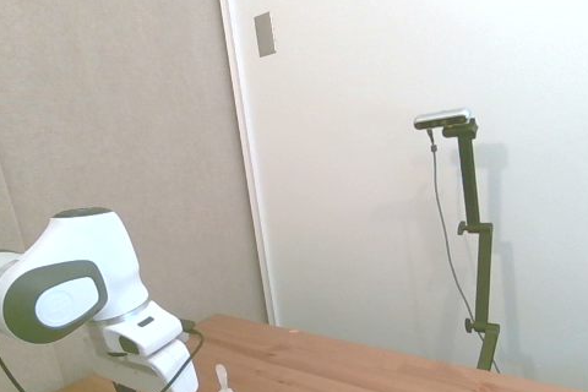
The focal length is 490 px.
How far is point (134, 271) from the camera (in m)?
0.607
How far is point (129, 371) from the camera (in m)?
0.653
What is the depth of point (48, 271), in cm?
51.7
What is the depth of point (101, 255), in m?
0.571
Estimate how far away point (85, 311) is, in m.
0.542
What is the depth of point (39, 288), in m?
0.505
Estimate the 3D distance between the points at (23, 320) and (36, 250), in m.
0.082
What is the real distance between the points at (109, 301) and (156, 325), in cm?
6.2
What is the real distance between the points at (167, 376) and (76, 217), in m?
0.216
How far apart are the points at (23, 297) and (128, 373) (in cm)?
20.1
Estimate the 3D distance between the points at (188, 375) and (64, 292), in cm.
18.2
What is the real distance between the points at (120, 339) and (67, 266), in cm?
11.6
